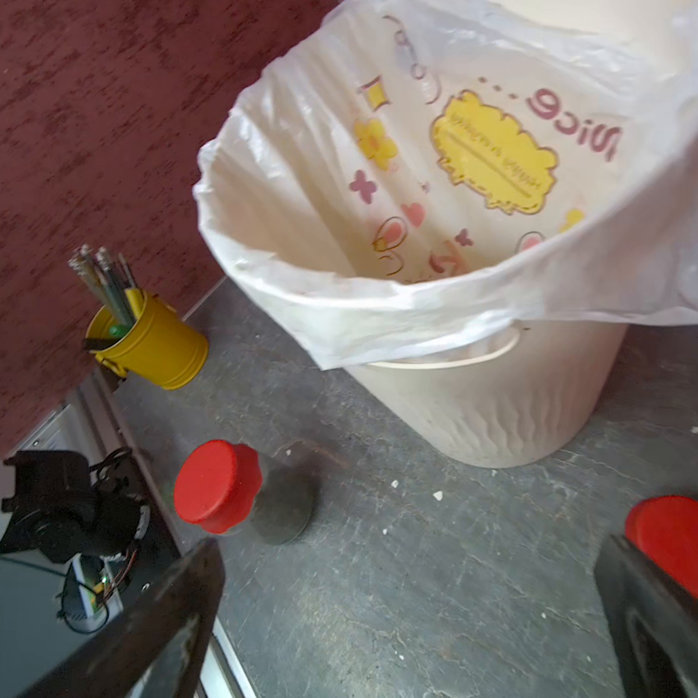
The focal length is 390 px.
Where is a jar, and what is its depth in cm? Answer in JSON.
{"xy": [235, 492], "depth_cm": 32.2}
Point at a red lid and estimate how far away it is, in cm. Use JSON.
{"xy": [677, 531], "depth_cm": 29.6}
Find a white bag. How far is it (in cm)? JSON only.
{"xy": [465, 170], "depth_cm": 32.9}
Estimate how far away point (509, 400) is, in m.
0.23
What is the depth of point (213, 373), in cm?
58.0
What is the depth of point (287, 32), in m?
0.65
